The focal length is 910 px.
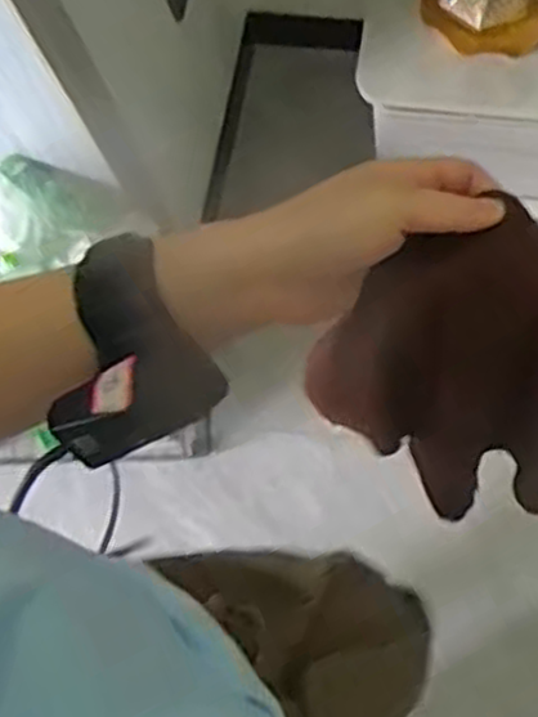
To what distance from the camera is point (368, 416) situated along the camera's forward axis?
0.56m

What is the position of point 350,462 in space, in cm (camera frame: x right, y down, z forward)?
(12.4, 14.9, 138.3)

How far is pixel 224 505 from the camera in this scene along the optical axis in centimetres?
132.9

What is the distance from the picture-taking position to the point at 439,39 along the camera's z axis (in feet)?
3.56

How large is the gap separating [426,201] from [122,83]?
92.7 centimetres

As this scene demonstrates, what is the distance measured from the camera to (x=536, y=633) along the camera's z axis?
1280mm

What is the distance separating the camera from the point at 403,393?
0.55 metres

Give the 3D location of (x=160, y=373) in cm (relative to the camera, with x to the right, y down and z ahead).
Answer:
(-4.2, 0.4, 38.3)

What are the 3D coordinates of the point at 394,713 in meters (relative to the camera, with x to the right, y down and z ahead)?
(0.111, 0.297, 0.826)

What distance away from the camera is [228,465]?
1.36 m

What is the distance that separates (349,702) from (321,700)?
0.05 metres

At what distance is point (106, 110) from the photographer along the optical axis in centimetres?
124.3

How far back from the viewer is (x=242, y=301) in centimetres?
39.6

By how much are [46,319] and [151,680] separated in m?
0.16

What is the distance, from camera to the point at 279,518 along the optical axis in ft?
4.38
